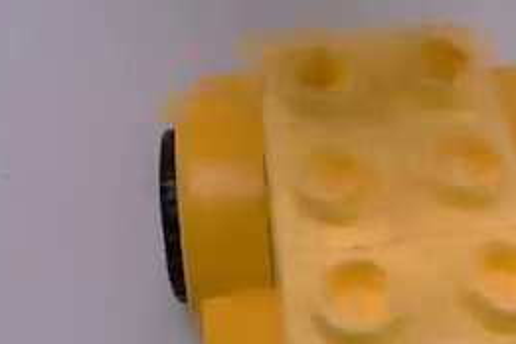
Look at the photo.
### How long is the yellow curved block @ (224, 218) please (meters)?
It measures roughly 0.029 metres.

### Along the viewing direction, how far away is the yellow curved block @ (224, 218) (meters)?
Somewhere near 0.092 metres.

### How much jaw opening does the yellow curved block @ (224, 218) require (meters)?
It measures about 0.010 metres.

